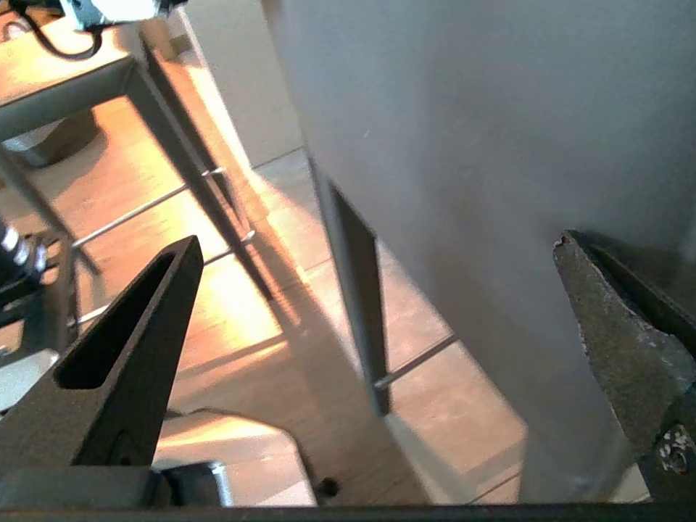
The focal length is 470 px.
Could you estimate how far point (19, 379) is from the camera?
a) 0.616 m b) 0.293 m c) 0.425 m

c

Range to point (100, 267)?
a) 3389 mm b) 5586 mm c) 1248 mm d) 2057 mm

c

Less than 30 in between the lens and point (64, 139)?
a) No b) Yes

a

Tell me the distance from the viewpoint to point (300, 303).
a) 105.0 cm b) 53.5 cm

a

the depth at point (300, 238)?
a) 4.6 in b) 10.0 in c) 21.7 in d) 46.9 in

d

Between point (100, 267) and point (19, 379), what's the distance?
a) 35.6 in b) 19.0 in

a

